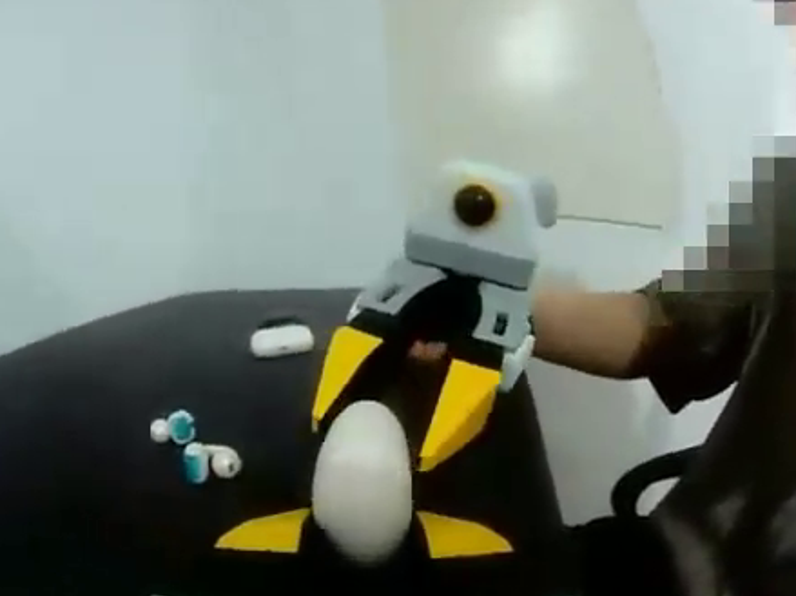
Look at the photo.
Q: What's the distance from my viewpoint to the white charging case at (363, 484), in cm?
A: approximately 9.6 centimetres
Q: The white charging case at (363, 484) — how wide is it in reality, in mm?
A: approximately 28 millimetres
